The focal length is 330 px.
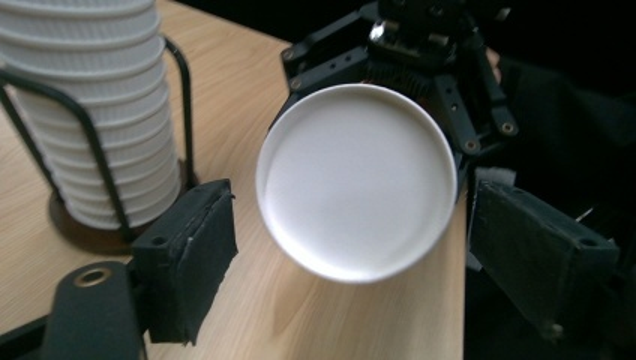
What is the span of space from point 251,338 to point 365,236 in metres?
0.118

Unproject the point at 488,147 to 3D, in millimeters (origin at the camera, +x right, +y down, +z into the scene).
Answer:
(86, -16, 164)

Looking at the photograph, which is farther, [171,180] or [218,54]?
[218,54]

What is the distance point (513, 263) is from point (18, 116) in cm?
26.0

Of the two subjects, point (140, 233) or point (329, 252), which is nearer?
point (329, 252)

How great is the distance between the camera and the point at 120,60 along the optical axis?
16.5 cm

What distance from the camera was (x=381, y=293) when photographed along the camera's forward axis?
256 mm

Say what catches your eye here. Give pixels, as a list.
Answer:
- black wire holder (96, 150)

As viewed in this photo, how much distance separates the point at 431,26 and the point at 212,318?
221 mm

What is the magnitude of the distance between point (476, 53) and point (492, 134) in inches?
1.82

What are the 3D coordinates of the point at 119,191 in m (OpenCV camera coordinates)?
(-0.129, 0.007, 0.209)

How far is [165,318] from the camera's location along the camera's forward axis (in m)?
0.068

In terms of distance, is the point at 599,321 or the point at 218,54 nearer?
the point at 599,321

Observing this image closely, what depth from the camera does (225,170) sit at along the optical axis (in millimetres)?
318

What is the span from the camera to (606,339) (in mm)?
64

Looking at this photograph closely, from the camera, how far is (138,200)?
0.224 m

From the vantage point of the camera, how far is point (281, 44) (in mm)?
560

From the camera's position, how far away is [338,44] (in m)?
0.187
